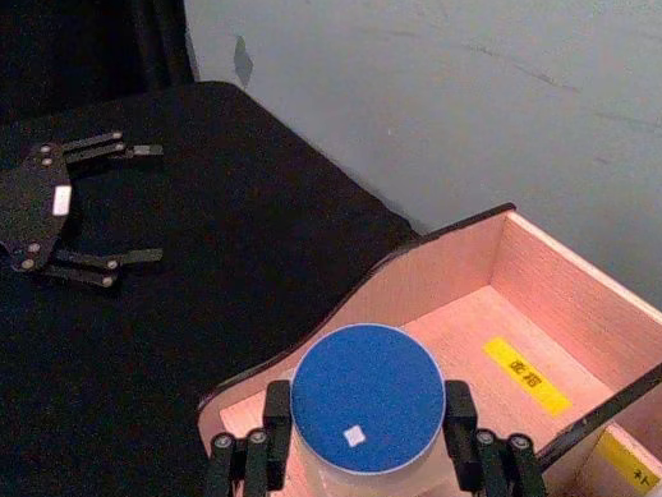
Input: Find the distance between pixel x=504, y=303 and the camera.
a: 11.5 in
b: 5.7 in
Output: a: 11.5 in
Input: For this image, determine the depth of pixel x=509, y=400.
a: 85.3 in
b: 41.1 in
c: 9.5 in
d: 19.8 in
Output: c: 9.5 in
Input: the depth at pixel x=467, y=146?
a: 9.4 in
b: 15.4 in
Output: b: 15.4 in
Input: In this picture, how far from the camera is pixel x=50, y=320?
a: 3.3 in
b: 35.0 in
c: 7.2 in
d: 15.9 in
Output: d: 15.9 in
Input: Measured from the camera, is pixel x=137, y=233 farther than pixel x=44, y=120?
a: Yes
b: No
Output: b: No
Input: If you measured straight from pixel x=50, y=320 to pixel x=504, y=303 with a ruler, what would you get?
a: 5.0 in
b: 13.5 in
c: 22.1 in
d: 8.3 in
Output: b: 13.5 in
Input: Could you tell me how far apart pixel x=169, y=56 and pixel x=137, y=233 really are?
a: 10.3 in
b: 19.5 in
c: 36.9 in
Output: b: 19.5 in
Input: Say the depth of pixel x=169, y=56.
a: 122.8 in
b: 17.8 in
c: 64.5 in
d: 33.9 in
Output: d: 33.9 in
